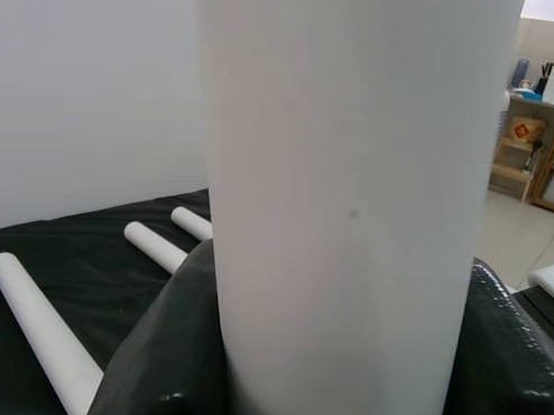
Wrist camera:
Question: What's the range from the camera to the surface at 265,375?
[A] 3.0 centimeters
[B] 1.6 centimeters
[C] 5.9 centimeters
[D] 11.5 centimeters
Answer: C

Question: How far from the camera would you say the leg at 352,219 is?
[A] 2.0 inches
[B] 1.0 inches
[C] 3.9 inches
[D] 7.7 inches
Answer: A

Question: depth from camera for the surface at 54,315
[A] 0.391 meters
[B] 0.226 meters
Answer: A

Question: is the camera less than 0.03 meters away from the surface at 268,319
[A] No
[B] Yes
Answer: A

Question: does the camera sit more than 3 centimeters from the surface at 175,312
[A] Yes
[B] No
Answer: A

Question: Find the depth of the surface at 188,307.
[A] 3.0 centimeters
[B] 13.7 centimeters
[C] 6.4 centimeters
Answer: C

